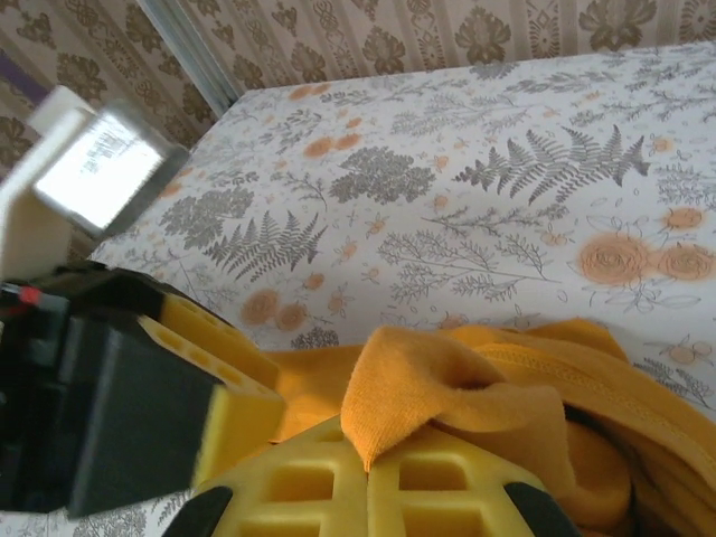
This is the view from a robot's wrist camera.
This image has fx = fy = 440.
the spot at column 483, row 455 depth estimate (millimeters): 71
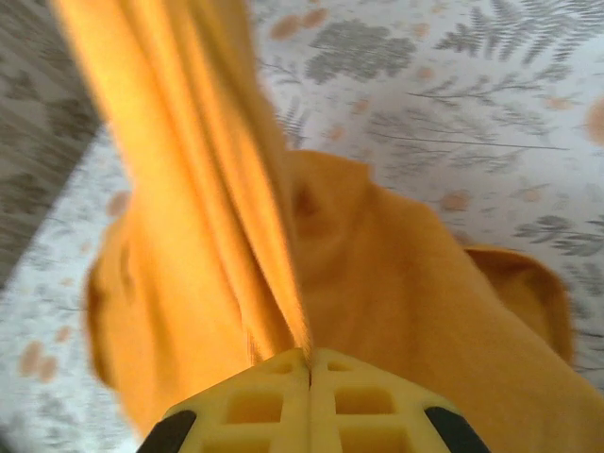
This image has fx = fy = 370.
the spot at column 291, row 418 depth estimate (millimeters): 61
